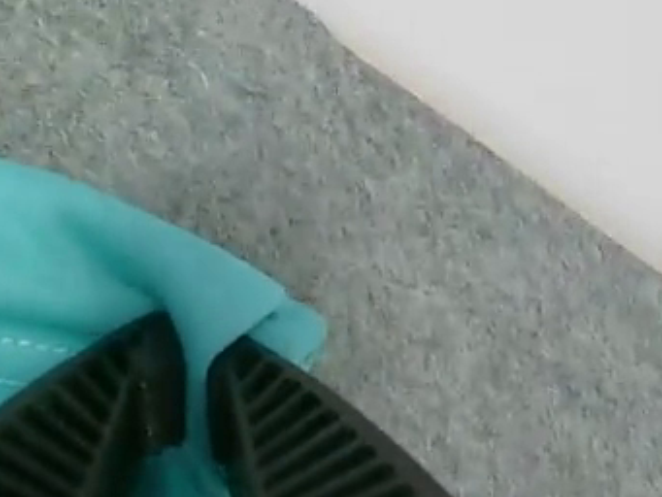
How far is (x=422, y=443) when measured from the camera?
252 mm

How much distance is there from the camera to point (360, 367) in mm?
246

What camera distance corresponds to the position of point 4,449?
0.093 m

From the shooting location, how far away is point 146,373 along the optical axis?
117 mm

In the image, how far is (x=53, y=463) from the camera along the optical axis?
0.311 feet

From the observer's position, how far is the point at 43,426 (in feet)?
0.324

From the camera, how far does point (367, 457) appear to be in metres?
0.100

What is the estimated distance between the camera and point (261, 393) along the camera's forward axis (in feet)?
0.368

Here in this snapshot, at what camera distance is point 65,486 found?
0.093m
